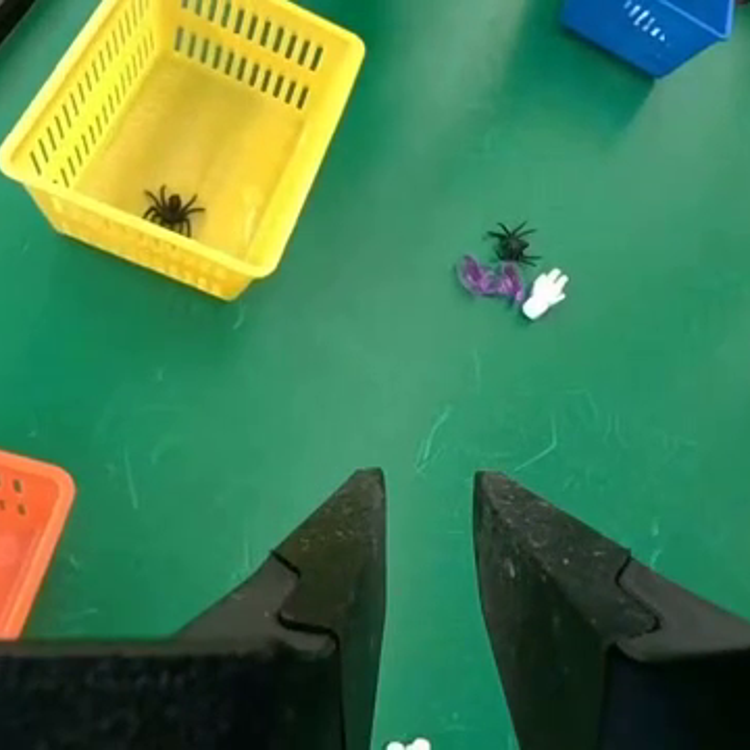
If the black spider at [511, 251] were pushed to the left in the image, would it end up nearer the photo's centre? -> Yes.
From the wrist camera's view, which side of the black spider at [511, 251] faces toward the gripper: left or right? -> Left.
